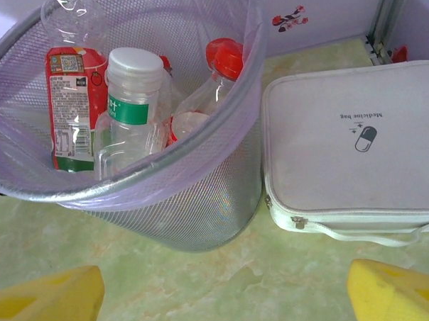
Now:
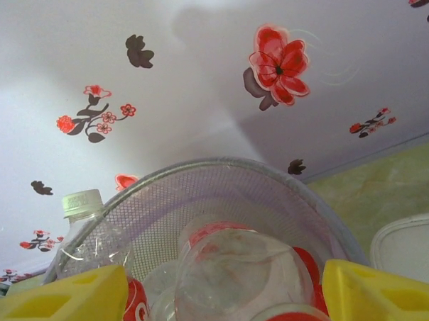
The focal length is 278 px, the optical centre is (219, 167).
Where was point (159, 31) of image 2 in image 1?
out of view
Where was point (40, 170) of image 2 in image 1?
out of view
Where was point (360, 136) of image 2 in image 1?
[279, 30]
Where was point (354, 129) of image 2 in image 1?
[276, 21]
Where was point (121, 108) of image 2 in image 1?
out of view
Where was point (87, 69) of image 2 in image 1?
out of view
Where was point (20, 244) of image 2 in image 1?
out of view
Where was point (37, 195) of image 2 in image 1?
out of view
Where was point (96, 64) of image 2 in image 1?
out of view
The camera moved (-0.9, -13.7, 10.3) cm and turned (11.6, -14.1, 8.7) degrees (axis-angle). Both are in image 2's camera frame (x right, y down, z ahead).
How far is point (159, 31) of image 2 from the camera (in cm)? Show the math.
Match in image 1: out of view, so can't triangulate
Depth by eye ≈ 31.7 cm
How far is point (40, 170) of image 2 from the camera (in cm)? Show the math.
Match in image 1: out of view, so can't triangulate
Depth by eye ≈ 46.8 cm
